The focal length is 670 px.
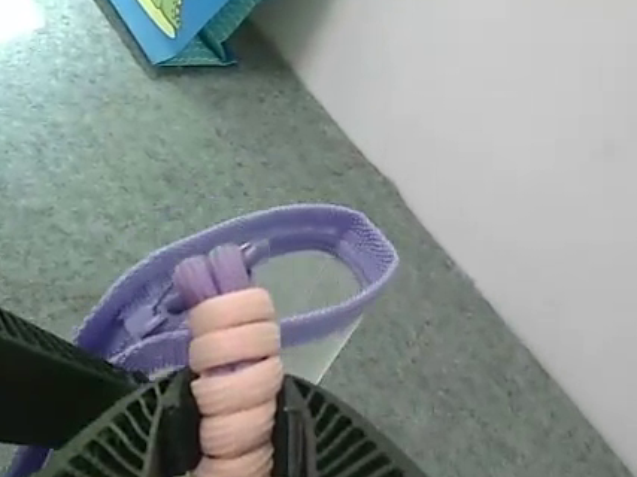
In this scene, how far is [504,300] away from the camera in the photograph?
21.33 inches

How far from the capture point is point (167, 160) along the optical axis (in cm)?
49.9

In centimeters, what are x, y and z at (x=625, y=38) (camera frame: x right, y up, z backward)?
(19.1, 12.5, -43.6)

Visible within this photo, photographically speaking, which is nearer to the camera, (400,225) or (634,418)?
(634,418)

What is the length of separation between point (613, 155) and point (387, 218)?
0.579ft

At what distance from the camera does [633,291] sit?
47.1 centimetres

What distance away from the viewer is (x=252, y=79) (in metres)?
0.60

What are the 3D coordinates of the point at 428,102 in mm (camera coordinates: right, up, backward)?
(88, 109, -547)

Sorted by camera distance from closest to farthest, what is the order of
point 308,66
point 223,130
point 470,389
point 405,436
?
point 405,436
point 470,389
point 223,130
point 308,66

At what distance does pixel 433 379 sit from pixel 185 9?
0.35m

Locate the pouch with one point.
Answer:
[299,258]

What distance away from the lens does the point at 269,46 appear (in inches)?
25.48

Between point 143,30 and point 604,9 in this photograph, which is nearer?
point 604,9

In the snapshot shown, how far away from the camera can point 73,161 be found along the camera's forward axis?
461 millimetres

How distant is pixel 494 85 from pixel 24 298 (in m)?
0.35

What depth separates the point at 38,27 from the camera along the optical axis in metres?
0.53

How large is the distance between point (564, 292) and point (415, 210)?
13.9 cm

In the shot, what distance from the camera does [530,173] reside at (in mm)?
502
